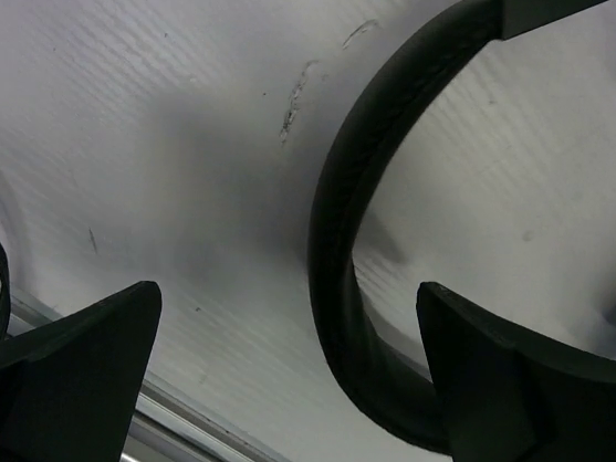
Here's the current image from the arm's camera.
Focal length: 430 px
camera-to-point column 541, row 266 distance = 16.2cm
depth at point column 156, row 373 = 17.4cm
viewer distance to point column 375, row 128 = 11.5cm
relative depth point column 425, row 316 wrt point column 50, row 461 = 5.5cm
